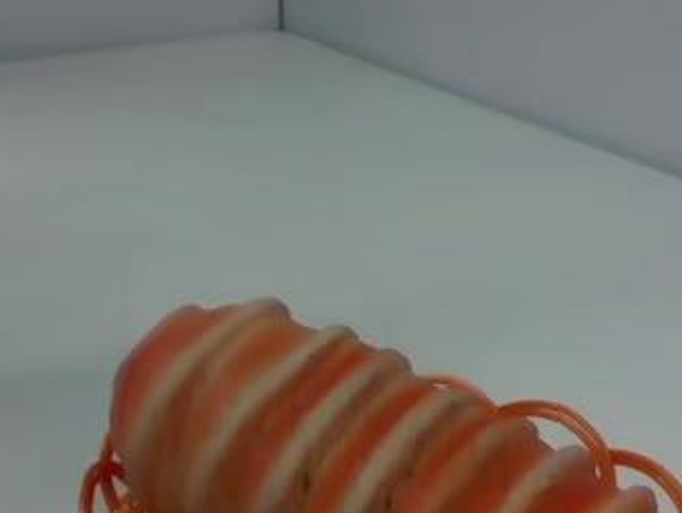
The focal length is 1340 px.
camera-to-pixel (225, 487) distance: 30.4 cm
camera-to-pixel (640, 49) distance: 69.8 cm
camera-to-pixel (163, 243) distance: 59.9 cm
